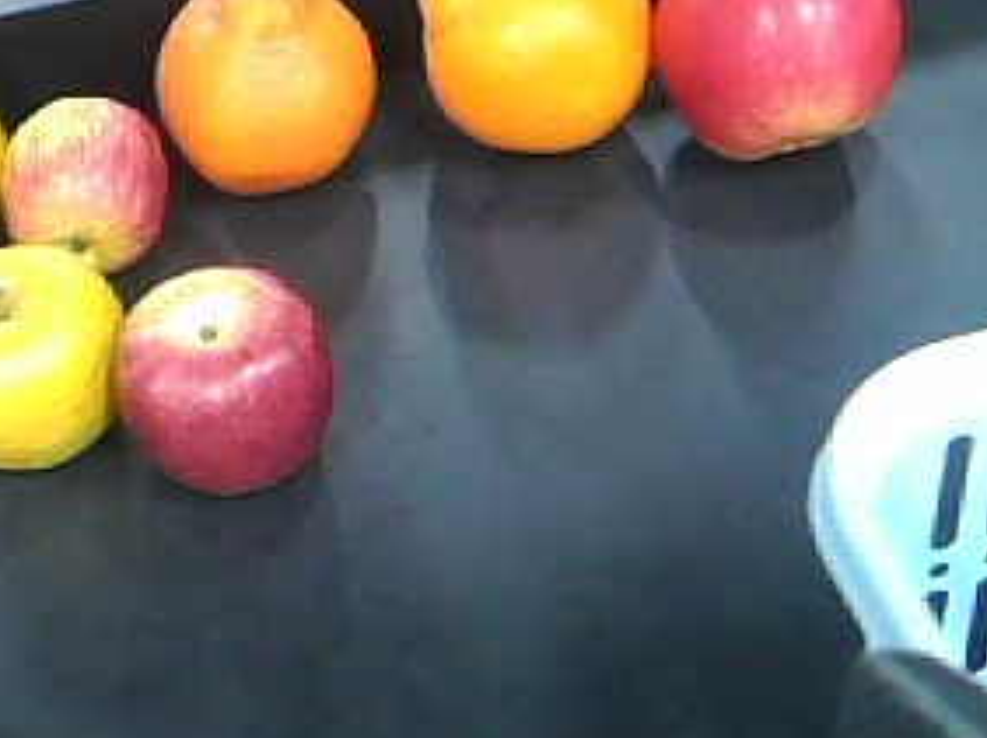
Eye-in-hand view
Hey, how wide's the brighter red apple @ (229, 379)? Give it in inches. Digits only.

3.0

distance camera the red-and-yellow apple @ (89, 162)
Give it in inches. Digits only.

26.7

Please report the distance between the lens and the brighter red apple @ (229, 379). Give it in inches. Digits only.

23.0

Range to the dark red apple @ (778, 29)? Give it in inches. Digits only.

25.7

